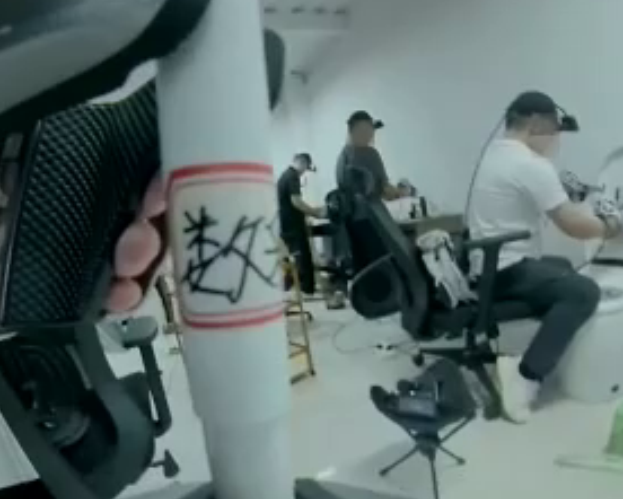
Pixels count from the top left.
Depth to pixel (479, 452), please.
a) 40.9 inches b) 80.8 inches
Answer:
a
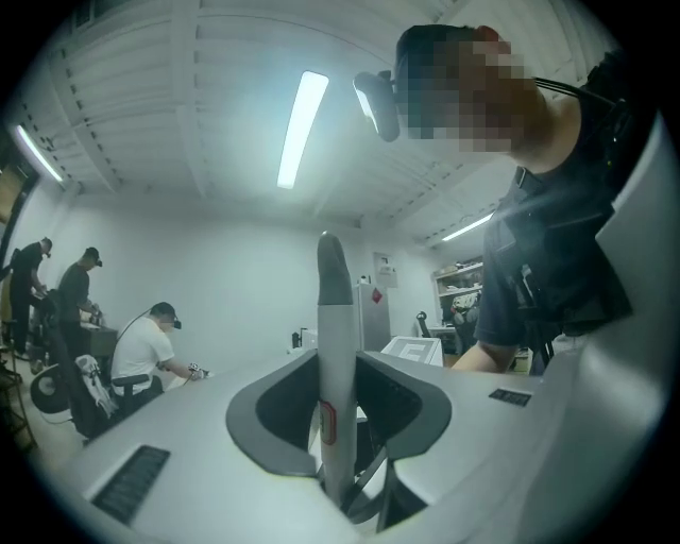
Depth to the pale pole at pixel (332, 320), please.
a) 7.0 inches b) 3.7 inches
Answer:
b
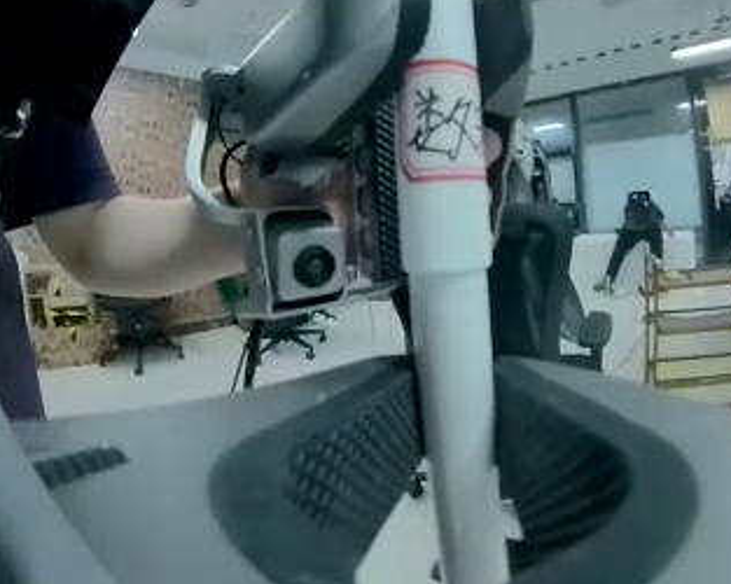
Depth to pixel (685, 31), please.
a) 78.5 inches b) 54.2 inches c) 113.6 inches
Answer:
a
